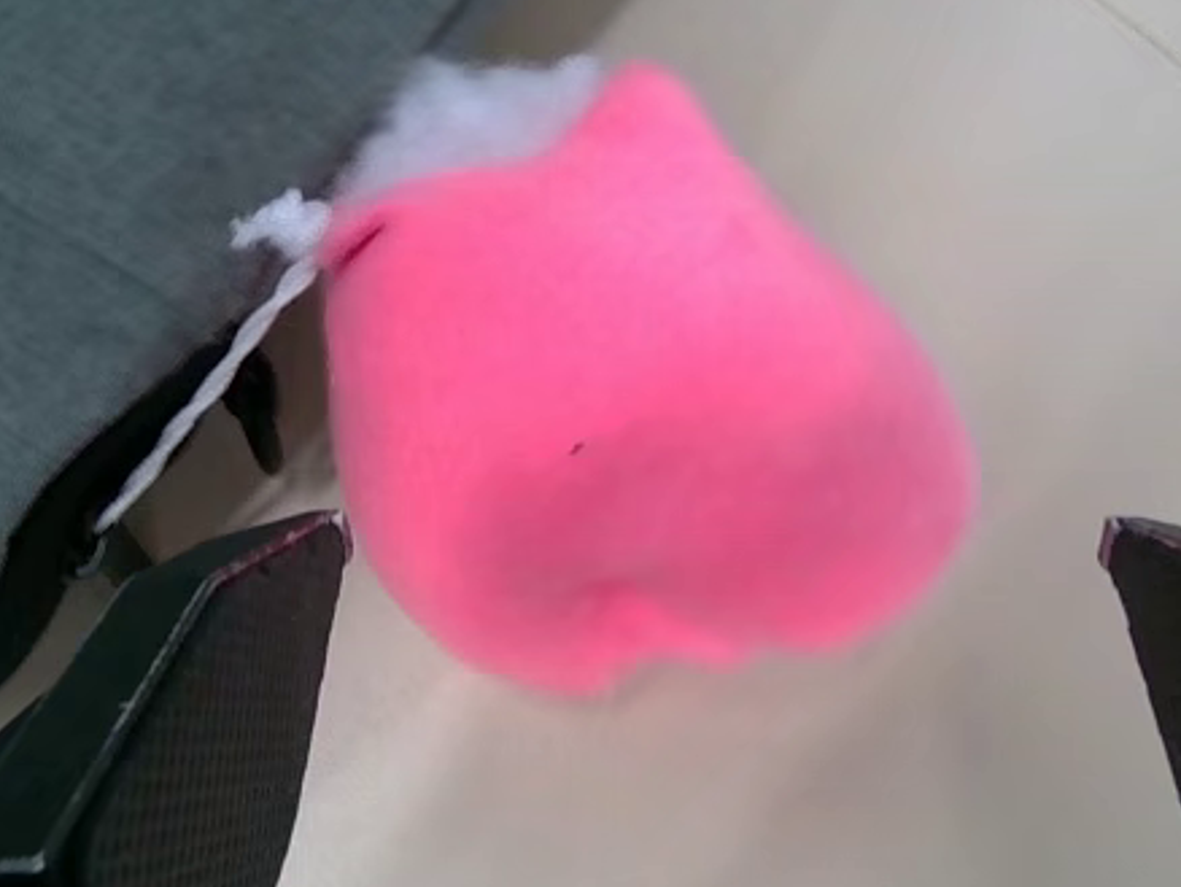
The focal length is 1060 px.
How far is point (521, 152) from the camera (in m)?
0.13
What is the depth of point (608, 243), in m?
0.12
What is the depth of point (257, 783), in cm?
8.0
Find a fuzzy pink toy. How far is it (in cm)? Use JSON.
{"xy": [637, 392], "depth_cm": 12.0}
